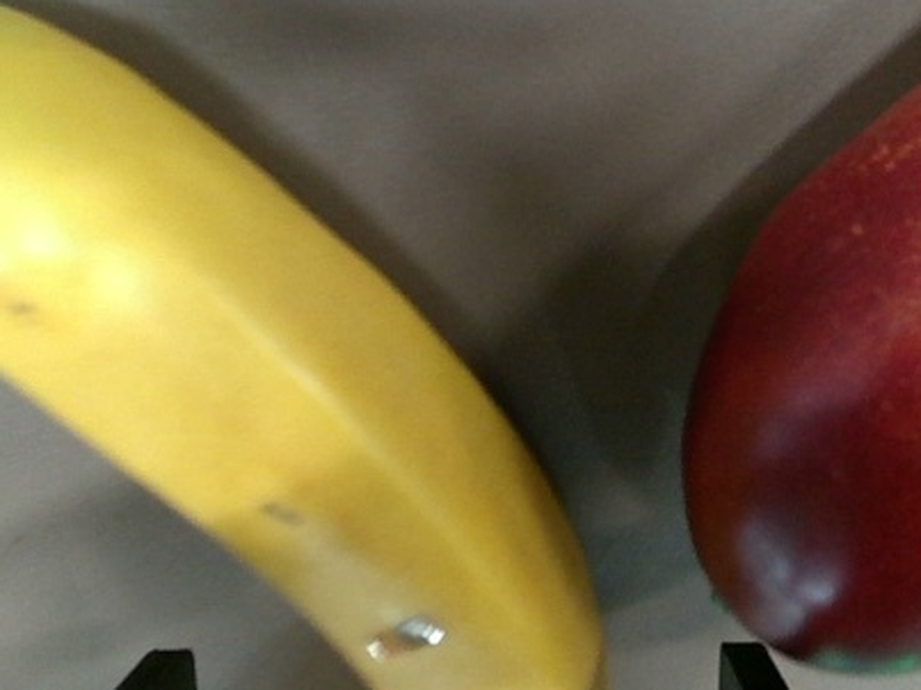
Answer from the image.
### Give the two-axis move, ignoring depth, that centers the gripper on the banana at pixel [215, 371].
A) right 3 cm, up 6 cm
B) right 3 cm, down 6 cm
C) left 3 cm, down 6 cm
D) left 3 cm, up 6 cm
D

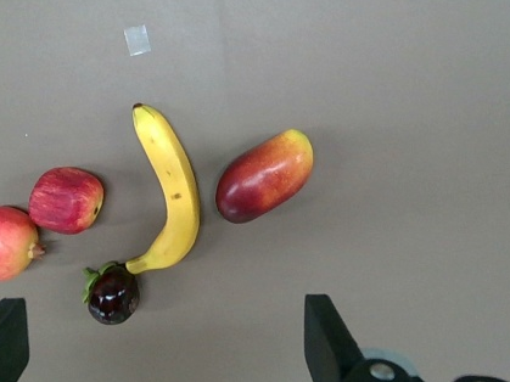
### Give the two-axis move, ignoring depth, that centers the gripper on the small pale scrap.
A) left 6 cm, down 13 cm
B) left 6 cm, up 13 cm
C) right 6 cm, down 13 cm
D) right 6 cm, up 13 cm
B

